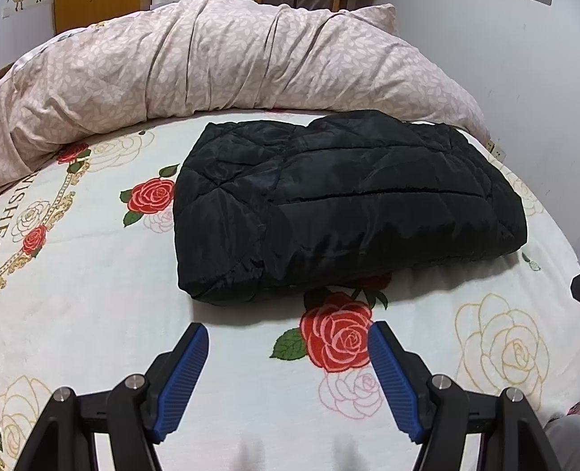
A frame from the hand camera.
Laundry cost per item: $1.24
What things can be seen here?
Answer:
A black padded item, a patterned sheet, a rolled duvet and gripper jaws
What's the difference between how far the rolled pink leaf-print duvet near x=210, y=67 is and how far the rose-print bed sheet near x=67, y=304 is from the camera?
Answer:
27.0 cm
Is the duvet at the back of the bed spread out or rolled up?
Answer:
Rolled up
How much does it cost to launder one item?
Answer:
$1.24
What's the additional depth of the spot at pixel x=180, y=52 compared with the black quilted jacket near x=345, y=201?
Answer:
24.2 cm
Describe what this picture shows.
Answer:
Two grippers with blue pads reach over a bed with a rose-print sheet, where a black quilted item lies in front of a bunched-up pale pink duvet.
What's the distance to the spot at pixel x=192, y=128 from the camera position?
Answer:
56.7 cm
